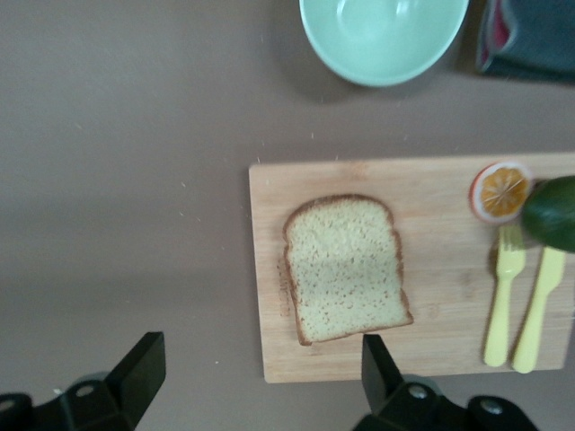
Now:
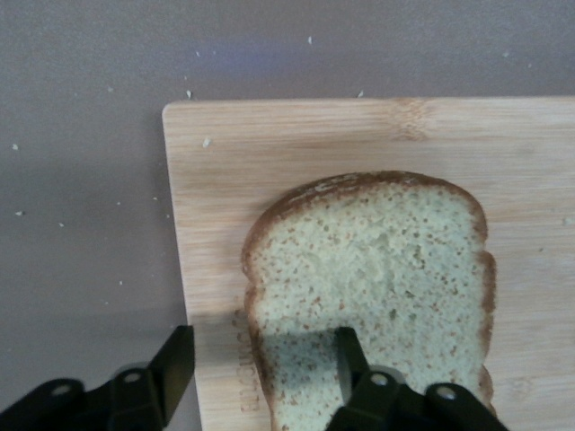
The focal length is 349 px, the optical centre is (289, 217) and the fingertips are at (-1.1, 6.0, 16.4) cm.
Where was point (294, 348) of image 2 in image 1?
[306, 275]
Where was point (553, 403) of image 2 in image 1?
[453, 320]
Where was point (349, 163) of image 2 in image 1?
[330, 191]
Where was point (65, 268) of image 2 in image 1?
[198, 240]
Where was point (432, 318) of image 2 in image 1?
[371, 262]
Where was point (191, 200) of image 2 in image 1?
[260, 207]
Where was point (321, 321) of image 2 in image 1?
[318, 262]
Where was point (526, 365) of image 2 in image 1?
[434, 296]
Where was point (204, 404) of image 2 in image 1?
[262, 311]
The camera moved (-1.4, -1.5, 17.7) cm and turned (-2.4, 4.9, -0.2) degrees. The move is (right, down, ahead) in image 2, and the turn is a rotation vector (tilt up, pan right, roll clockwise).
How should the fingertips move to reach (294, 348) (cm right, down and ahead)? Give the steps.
In image 1: (306, 275)
Lens distortion: small
Without the rotation = (306, 275) rotated by (2.4, -4.9, 0.2) degrees = (276, 260)
Disparity in y = 260 - 348 = -88 px
Pixels from centre = 260 - 217 = 43 px
Depth = (focal length * move down - pixels from centre * move ahead) / disparity = (349 * (-1.5) - 43 * 17.7) / (-88) = (-523.5 - 761.1) / (-88) = -1284.6 / (-88) = 14.6 cm
Right of the camera = (x - centre x) * depth / focal length = (294 - 289) * 14.6 / 349 = 0.2 cm
Down from the camera = (y - centre y) * depth / focal length = (348 - 217) * 14.6 / 349 = 5.5 cm
From the fingertips = (right, down, depth) - fingertips = (0.2, 5.5, 14.6) - (-1.1, 6.0, 16.4) = (1.3, -0.5, -1.8) cm
Between the fingers? yes
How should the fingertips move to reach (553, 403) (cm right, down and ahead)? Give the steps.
In image 1: (453, 320)
Lens distortion: small
Without the rotation = (453, 320) rotated by (2.4, -4.9, 0.2) degrees = (416, 301)
Disparity in x = 416 - 553 = -137 px
Pixels from centre = 416 - 289 = 127 px
Depth = (focal length * move right - pixels from centre * move ahead) / disparity = (349 * (-1.4) - 127 * 17.7) / (-137) = (-488.6 - 2247.9) / (-137) = -2736.5 / (-137) = 20.0 cm
Right of the camera ≈ 15.3 cm
Down from the camera ≈ 10.8 cm
From the fingertips = (right, down, depth) - fingertips = (15.3, 10.8, 20.0) - (-1.1, 6.0, 16.4) = (16.4, 4.8, 3.6) cm
Between the fingers? no
